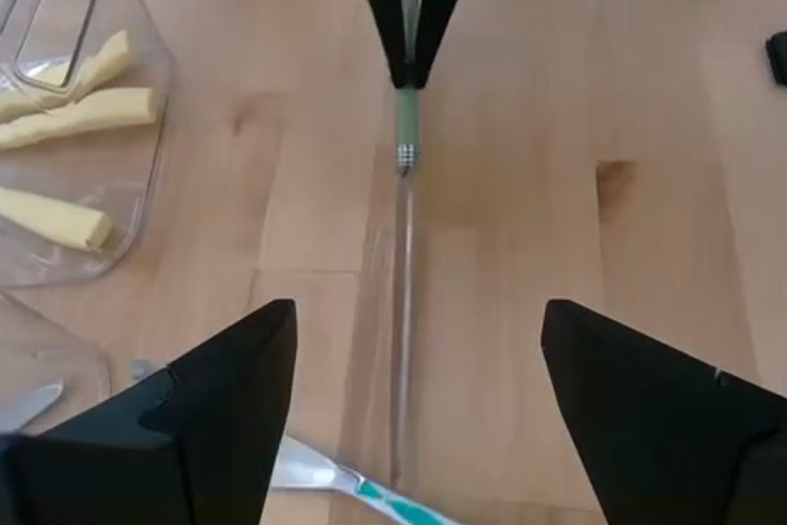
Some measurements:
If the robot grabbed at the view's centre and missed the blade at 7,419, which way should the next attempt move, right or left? left
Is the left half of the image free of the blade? no
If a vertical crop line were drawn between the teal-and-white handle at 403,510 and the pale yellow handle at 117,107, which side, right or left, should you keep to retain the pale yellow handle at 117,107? left
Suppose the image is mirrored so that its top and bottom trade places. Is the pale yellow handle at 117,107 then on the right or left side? left
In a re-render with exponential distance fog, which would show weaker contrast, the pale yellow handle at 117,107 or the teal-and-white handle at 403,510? the pale yellow handle
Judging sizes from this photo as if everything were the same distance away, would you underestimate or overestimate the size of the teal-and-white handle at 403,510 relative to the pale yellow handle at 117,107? overestimate
